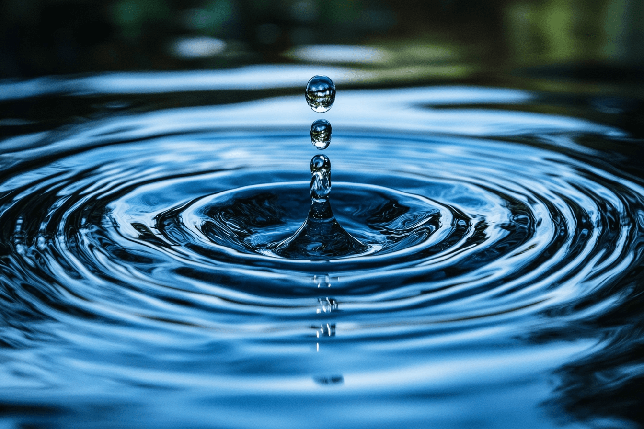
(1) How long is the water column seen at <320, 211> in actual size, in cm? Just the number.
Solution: 4.0
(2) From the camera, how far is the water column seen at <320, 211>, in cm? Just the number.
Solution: 25.0
